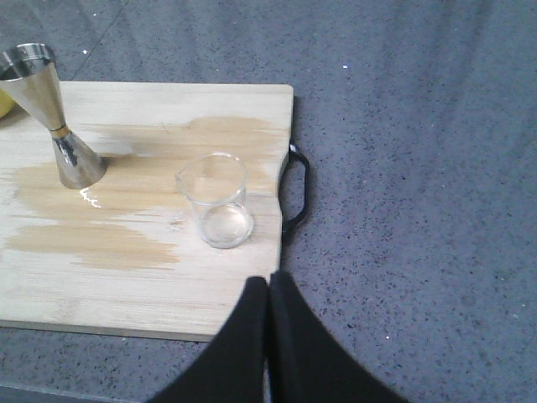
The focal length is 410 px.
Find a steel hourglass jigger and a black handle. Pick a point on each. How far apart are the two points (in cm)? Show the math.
Steel hourglass jigger: pixel (53, 114), depth ~ 31.3 cm
Black handle: pixel (295, 189), depth ~ 37.0 cm
Offset in the image plane ~ 19.5 cm
Depth offset = 37.0 - 31.3 = 5.7 cm
Straight-line distance = sqrt(offset in the image plane**2 + depth offset**2) = sqrt(19.5**2 + 5.7**2) = 20.3 cm
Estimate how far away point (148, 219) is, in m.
0.337
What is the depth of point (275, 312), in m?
0.092
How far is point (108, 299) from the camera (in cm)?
29.3
